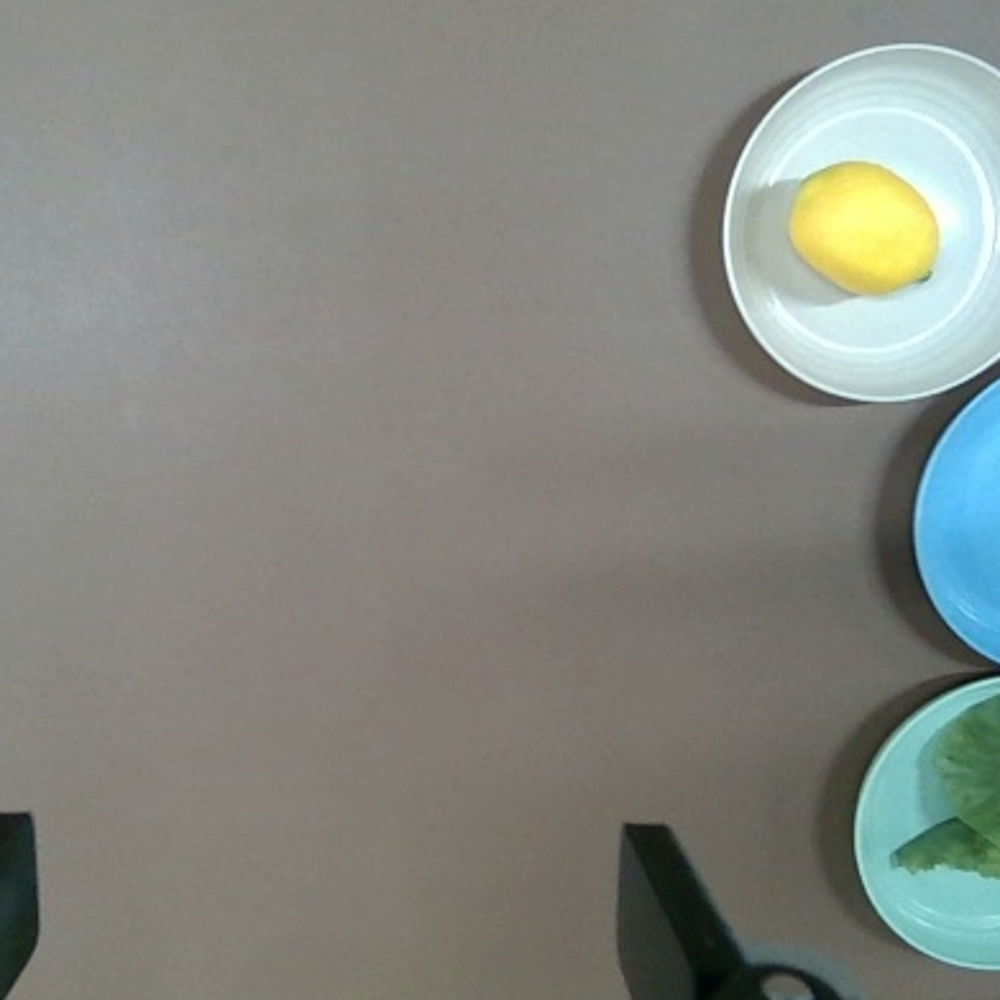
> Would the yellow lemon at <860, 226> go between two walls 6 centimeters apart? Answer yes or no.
No.
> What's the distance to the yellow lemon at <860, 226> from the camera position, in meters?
The yellow lemon at <860, 226> sits about 0.520 meters away.
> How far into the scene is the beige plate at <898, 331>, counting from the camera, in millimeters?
581 millimeters or so.
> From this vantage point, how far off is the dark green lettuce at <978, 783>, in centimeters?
Close to 62.3 centimeters.
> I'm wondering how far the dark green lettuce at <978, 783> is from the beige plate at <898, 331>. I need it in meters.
The distance is about 0.292 meters.
